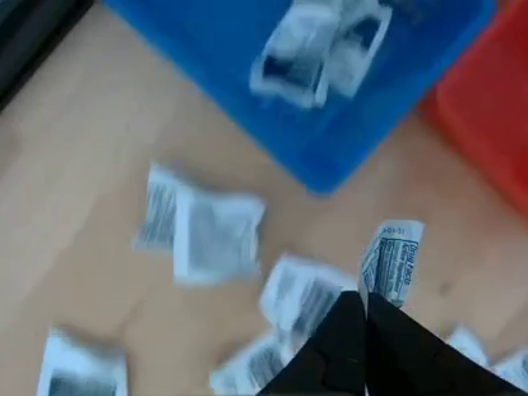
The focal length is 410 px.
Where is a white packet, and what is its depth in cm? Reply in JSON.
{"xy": [82, 377], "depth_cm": 23.3}
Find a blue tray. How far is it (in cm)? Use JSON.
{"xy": [209, 33], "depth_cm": 20.7}
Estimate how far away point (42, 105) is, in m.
0.205
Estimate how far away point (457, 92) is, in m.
0.231
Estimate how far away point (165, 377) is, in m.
0.243
